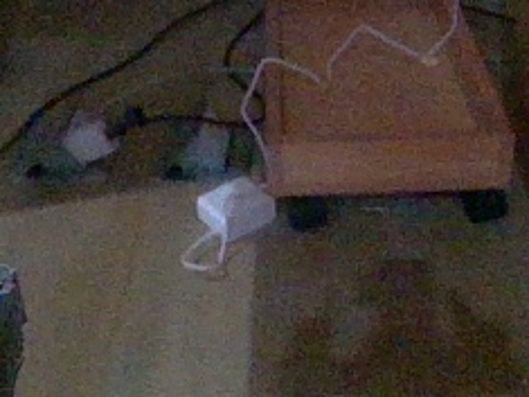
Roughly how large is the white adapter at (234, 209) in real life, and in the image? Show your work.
Actual size ~ 7.2 cm
Edges: (206, 224), (266, 194)
Size in pixels = sqrt((266 - 206)**2 + (224 - 194)**2) = 67 px
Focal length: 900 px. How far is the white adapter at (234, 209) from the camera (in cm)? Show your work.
Distance = focal length * actual size / size in pixels = 900 * 7.2 / 67 = 96.7 cm
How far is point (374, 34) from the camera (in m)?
1.200
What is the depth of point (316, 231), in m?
0.957
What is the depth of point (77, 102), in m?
1.203
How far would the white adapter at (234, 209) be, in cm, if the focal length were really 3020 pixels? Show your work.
Distance = focal length * actual size / size in pixels = 3020 * 7.2 / 67 = 324.5 cm
